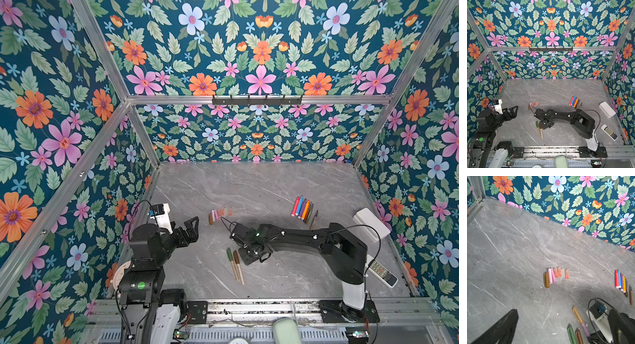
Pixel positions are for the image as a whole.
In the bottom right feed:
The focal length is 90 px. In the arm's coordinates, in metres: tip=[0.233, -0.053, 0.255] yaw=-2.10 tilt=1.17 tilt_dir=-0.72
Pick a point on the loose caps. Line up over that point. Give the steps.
Loose caps: pixel (555, 275)
Where the gripper would land: (529, 331)
Offset right in the picture ≈ 0.065 m
Offset up in the picture ≈ 0.182 m
Picture right, in the arm's axes = (cos(yaw), sin(yaw)) = (cos(-2.10), sin(-2.10)) = (-0.505, -0.863)
Picture up, in the arm's axes = (-sin(yaw), cos(yaw)) = (0.863, -0.505)
Move = offset right × picture right + offset up × picture up = 0.065 × (-0.505, -0.863) + 0.182 × (0.863, -0.505) = (0.124, -0.148) m
Goal = tip + move = (0.233, -0.053) + (0.124, -0.148) = (0.357, -0.201) m
Length of the move = √(0.124² + (-0.148)²) = 0.193 m
Lined up to begin with (within 0.02 m)? 0.193 ≥ 0.02, so no
